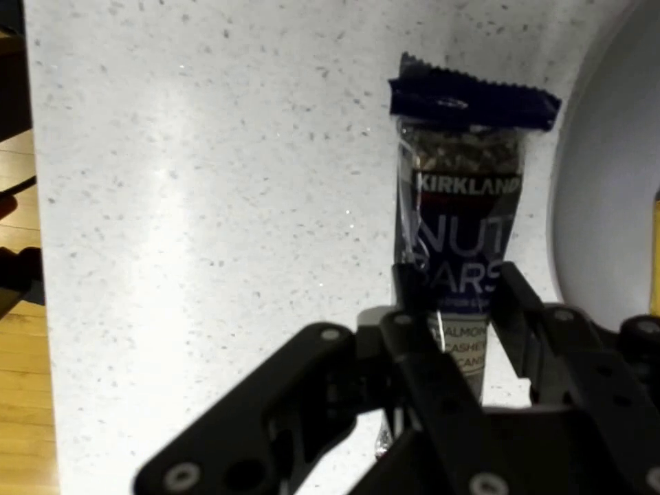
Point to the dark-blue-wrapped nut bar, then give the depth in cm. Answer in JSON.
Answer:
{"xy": [461, 206], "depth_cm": 13.2}

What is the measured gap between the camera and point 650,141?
8.50 inches

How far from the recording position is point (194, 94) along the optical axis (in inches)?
8.15

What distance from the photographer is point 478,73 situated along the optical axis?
0.205 meters

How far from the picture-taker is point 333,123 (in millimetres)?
213

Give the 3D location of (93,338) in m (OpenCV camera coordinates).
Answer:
(-0.117, 0.045, 0.258)

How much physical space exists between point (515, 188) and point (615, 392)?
0.060 m

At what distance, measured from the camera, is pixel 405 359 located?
0.103 metres

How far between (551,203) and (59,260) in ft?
0.730

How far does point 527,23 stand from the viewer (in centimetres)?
19.7

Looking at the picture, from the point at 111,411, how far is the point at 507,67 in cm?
26.2

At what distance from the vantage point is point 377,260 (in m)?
0.242

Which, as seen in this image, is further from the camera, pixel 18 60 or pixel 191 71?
pixel 18 60

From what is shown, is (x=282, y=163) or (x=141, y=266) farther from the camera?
(x=141, y=266)

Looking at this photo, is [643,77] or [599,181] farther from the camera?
[599,181]

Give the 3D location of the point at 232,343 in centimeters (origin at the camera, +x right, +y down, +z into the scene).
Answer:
(-5.0, 4.9, 26.2)

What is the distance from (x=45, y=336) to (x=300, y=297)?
129.4 centimetres

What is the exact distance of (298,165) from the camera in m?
0.221
